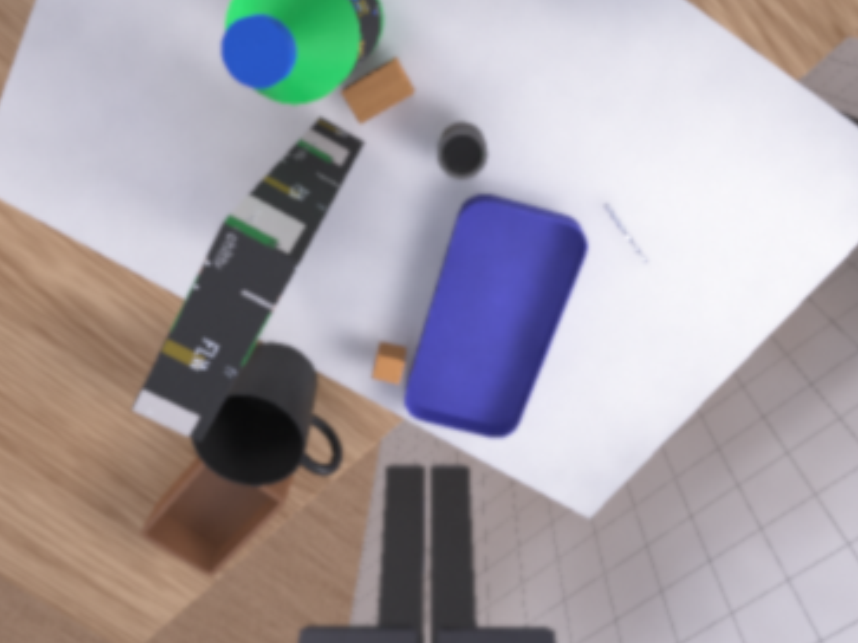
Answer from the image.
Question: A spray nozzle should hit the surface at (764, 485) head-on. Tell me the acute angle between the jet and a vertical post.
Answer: 90 degrees

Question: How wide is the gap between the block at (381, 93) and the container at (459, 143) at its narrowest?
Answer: 0.04 meters

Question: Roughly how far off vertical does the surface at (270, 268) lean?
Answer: 90 degrees

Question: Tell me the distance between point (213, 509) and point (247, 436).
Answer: 0.13 meters

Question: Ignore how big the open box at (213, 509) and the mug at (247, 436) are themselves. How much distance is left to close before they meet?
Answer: 0.04 meters

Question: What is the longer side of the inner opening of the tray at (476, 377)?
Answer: 0.21 meters

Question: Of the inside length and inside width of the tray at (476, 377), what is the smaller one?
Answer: 0.10 meters

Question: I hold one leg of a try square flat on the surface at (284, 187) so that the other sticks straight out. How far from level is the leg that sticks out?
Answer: 0 degrees

